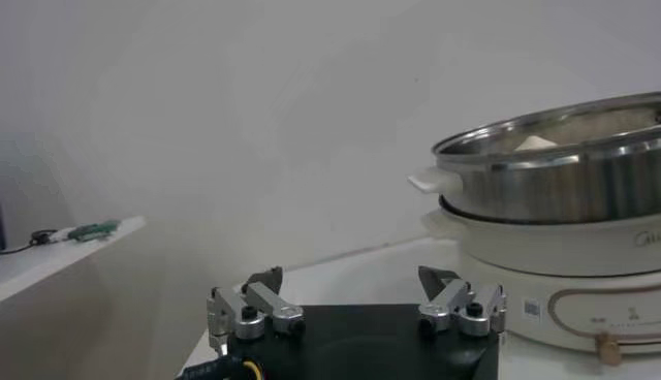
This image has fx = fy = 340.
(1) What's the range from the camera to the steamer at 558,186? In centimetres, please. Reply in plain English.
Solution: About 30.6 centimeters from the camera.
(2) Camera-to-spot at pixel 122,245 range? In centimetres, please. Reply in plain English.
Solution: Looks like 77.4 centimeters.
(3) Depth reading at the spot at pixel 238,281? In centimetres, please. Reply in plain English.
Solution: Around 79.2 centimeters.
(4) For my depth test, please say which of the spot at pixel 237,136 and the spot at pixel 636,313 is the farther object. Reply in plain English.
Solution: the spot at pixel 237,136
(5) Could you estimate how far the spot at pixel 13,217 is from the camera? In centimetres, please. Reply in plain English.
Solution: The spot at pixel 13,217 sits about 76.0 centimeters away.
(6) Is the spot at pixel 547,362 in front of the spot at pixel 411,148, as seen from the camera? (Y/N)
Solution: Y
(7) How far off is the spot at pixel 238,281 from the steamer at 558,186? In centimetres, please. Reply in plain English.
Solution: That's roughly 67.6 centimeters.
